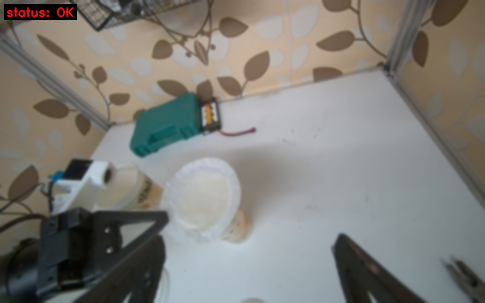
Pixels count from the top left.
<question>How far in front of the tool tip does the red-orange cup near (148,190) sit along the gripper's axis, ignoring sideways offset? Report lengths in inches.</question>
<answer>Approximately 8.1 inches</answer>
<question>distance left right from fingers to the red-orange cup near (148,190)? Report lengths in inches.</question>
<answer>Left: 7.9 inches</answer>
